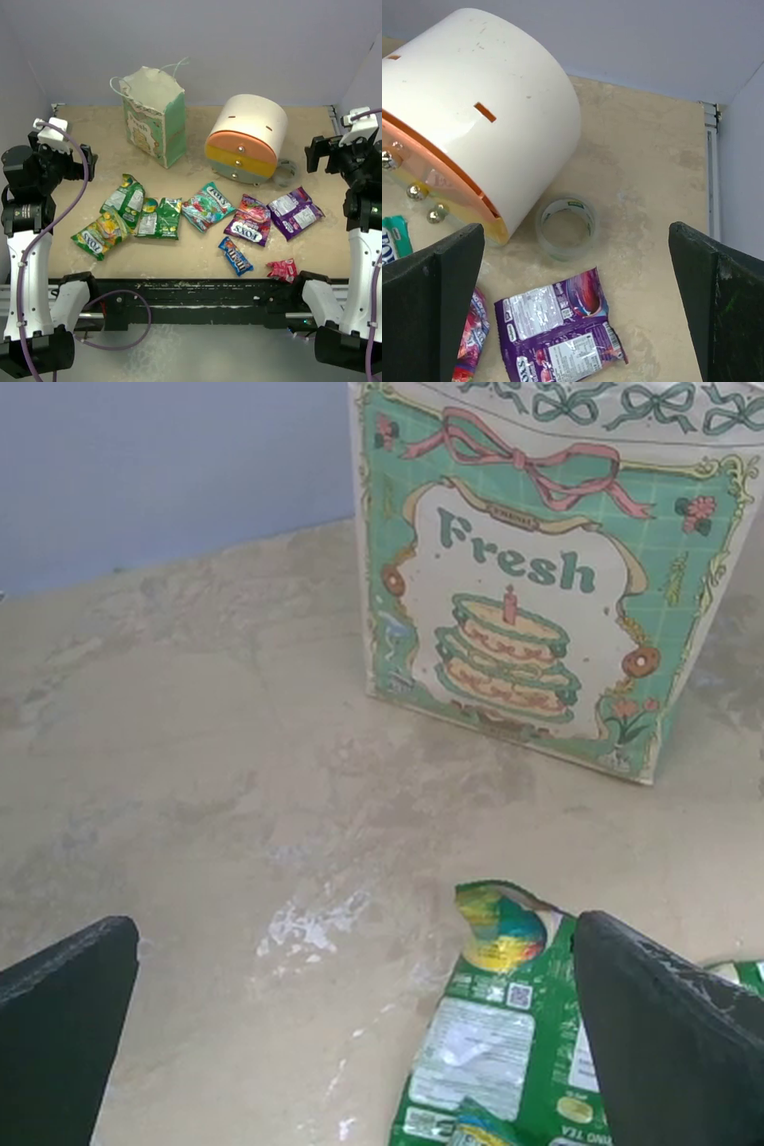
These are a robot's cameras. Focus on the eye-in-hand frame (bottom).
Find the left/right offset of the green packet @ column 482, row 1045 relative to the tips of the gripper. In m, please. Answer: right: 0.055
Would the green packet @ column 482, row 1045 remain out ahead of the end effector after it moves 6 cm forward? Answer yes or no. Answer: Yes
